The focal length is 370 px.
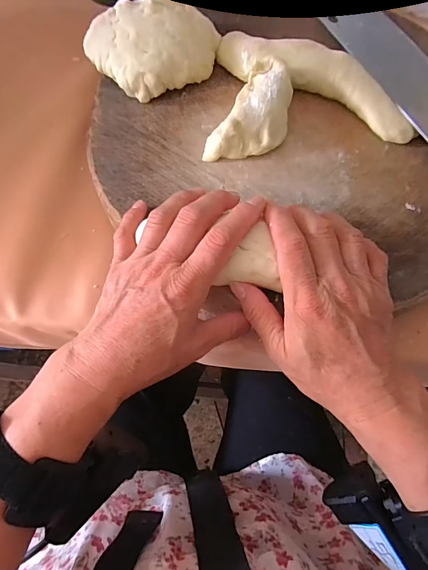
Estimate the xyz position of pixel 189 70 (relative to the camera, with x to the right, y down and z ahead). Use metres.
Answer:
(-0.021, -0.185, 0.320)

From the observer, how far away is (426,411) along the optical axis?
22.2 centimetres

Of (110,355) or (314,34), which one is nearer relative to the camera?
(110,355)

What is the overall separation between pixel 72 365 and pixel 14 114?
285mm

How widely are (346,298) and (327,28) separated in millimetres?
291

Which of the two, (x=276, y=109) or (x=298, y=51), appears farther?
(x=298, y=51)

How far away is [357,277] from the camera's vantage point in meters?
0.236

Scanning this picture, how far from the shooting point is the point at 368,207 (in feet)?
0.971

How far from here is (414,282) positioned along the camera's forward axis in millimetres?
272

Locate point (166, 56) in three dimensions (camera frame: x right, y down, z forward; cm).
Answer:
(-4.0, -19.1, 30.9)

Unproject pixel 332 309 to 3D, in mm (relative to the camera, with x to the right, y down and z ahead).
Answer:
(71, 15, 224)

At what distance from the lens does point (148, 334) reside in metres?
0.221

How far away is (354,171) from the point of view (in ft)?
1.012

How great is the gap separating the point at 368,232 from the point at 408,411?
135 mm

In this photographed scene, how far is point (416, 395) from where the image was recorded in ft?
0.741

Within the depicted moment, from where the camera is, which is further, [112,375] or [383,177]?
[383,177]

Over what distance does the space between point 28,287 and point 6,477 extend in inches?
5.94

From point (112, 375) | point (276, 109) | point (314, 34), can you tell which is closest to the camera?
point (112, 375)

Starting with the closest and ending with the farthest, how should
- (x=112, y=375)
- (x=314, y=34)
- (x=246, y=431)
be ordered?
(x=112, y=375) → (x=314, y=34) → (x=246, y=431)

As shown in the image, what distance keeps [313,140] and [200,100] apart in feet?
0.351

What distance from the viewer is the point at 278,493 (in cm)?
38.7

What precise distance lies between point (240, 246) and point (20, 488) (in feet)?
0.606

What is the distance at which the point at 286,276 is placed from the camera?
231 mm
